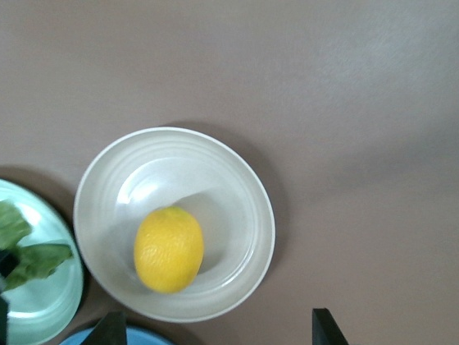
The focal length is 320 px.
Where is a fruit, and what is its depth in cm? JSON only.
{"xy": [170, 249], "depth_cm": 26.9}
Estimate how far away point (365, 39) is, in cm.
27.2
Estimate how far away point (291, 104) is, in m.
0.290
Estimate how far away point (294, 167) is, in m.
0.303
